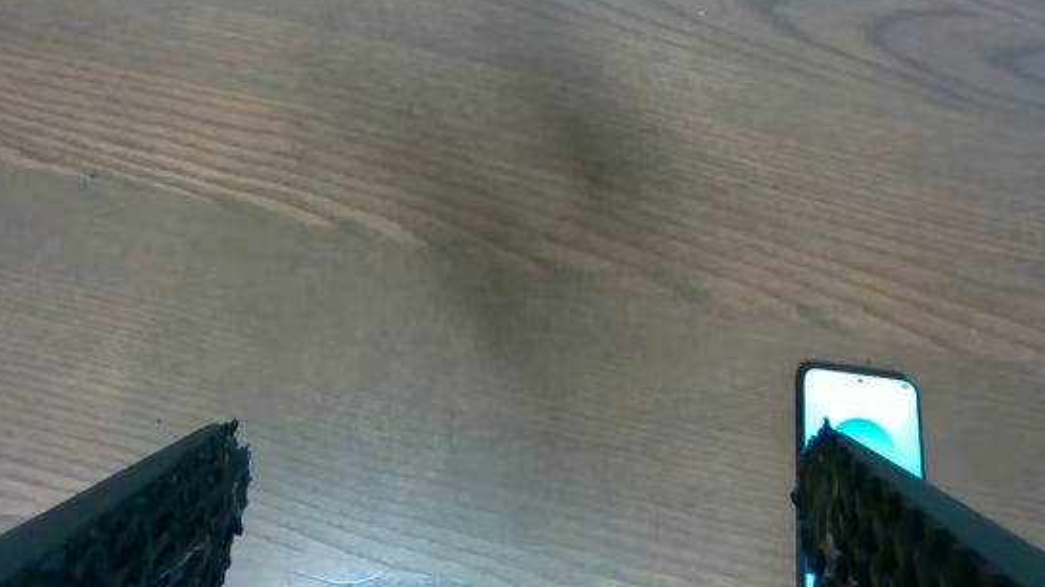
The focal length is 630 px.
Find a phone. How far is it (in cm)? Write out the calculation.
Position in the image: (858, 396)
Edge pixels: (797, 406), (922, 427)
Apparent size = sqrt((922 - 797)**2 + (427 - 406)**2) = 127 px
Actual size ~ 7.7 cm
Distance = focal length * actual size / apparent size = 630 * 7.7 / 127 = 38.2 cm
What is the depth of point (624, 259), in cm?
40.1
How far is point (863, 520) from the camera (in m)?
0.078
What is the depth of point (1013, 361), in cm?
40.3
